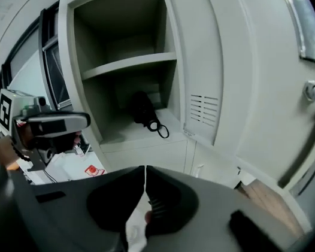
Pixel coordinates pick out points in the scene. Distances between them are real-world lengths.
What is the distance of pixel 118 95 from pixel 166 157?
49.2 centimetres

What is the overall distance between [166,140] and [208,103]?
0.470 feet

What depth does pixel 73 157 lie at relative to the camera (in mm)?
957

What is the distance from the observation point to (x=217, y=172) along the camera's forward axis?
401 mm

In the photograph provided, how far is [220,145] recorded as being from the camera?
0.159m

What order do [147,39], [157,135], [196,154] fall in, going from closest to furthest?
1. [157,135]
2. [196,154]
3. [147,39]

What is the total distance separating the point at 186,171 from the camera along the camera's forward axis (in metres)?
0.345

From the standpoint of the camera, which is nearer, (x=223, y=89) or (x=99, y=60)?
(x=223, y=89)

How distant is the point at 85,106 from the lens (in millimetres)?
183

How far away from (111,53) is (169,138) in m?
0.602

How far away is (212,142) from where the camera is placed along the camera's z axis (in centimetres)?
17.8

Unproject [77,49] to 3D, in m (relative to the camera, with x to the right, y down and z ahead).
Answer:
(-0.232, -0.234, 0.156)

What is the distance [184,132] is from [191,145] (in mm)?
66

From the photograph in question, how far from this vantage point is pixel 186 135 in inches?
9.35

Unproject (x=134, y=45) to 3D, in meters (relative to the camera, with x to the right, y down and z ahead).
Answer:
(-0.126, -0.497, 0.425)

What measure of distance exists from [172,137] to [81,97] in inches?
10.27

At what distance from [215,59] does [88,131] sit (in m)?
0.323

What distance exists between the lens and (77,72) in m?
0.146

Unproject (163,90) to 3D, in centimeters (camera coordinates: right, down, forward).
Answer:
(3.6, -18.6, 46.0)

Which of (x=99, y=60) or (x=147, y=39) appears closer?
(x=99, y=60)

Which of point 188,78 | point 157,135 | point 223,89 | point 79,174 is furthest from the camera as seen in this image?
point 79,174

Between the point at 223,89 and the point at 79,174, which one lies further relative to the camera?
the point at 79,174

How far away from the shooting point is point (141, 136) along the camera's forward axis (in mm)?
257
